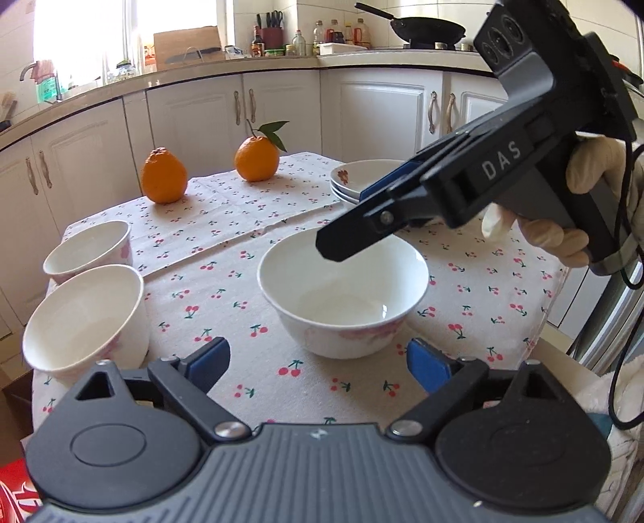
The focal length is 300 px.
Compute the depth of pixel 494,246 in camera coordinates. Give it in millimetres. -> 314 millimetres
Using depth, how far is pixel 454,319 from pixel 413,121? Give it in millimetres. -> 896 millimetres
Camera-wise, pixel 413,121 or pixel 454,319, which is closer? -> Pixel 454,319
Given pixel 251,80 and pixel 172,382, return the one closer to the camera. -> Pixel 172,382
